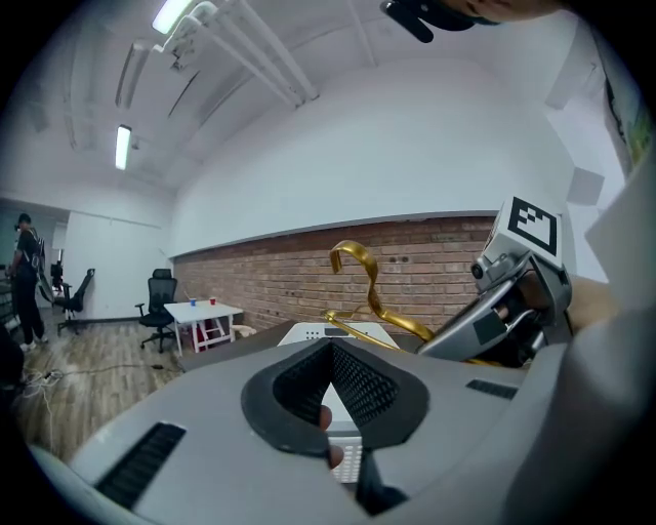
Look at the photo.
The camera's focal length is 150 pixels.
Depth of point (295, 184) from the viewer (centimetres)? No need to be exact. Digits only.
106

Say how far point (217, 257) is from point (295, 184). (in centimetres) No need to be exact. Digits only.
141

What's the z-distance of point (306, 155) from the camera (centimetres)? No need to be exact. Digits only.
105

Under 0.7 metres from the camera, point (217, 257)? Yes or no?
No

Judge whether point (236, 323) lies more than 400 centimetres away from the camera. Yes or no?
No

